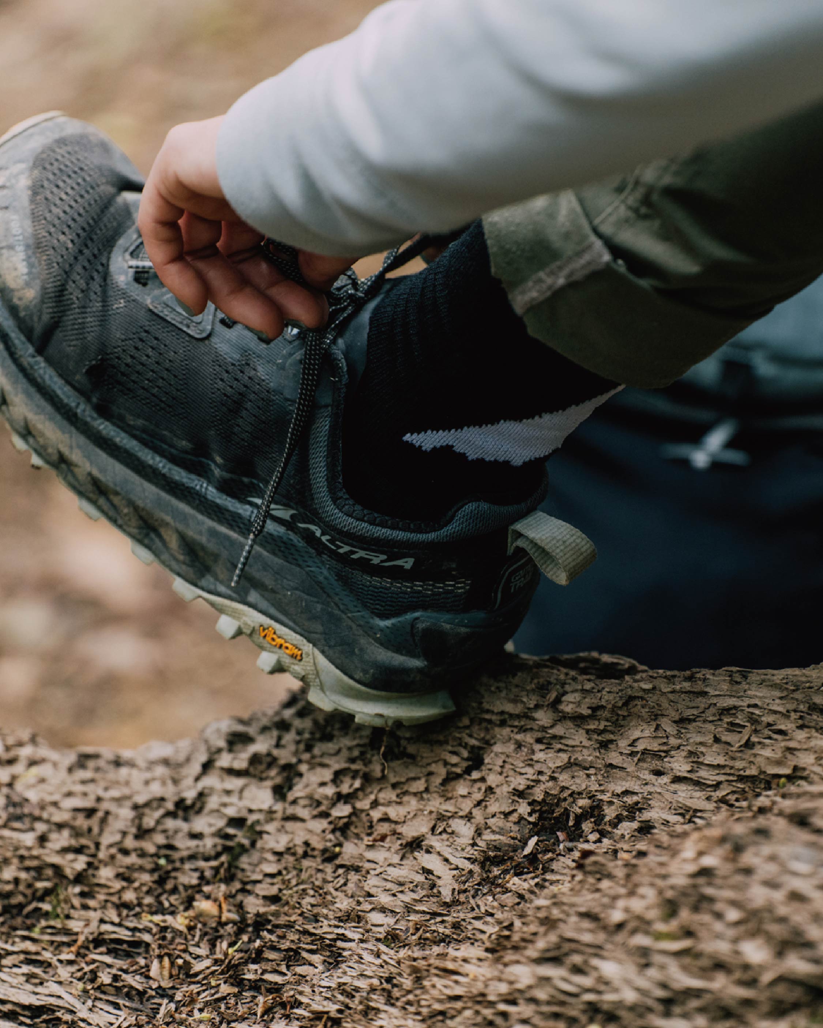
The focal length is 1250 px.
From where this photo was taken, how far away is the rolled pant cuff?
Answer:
45.0 centimetres
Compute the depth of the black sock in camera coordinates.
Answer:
55.1 centimetres
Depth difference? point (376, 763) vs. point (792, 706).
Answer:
9.2 centimetres
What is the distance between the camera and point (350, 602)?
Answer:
59.8 centimetres
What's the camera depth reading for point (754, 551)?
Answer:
77.0 centimetres
